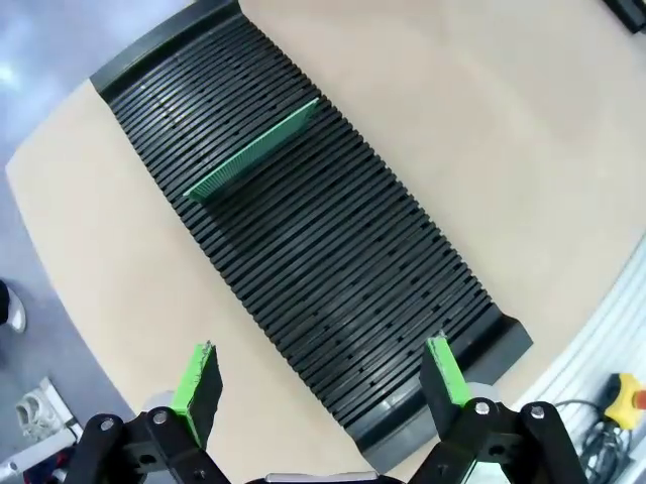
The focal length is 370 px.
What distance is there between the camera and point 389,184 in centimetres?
32.5

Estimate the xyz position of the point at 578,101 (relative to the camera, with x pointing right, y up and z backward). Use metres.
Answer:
(0.338, 0.193, -0.371)

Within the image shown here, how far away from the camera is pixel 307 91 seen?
33.4cm

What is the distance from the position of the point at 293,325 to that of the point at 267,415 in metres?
0.089

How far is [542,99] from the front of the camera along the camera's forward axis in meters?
0.368

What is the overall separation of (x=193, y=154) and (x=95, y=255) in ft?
0.485

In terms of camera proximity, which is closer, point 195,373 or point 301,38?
point 195,373

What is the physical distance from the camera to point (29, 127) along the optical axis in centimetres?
129.1

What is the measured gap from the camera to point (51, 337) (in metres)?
1.141

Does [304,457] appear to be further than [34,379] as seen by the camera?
No

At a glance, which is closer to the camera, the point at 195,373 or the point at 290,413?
the point at 195,373

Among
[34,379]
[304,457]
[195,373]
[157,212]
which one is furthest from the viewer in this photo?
[34,379]

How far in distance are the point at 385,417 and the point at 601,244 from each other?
0.322 m

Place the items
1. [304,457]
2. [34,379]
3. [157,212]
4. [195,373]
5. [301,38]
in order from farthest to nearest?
[34,379] > [301,38] > [157,212] > [304,457] > [195,373]

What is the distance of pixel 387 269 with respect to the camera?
315 mm

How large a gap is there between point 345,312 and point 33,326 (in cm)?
148.5

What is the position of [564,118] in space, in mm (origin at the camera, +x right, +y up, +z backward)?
(302, 161, -366)

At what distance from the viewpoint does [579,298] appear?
0.338 meters

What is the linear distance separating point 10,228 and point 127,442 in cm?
170.1

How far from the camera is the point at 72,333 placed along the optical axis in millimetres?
1148

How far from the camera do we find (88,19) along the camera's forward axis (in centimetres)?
137.1

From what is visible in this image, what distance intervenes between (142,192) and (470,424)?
350mm

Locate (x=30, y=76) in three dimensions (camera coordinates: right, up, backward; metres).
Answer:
(-1.546, 0.910, -1.329)
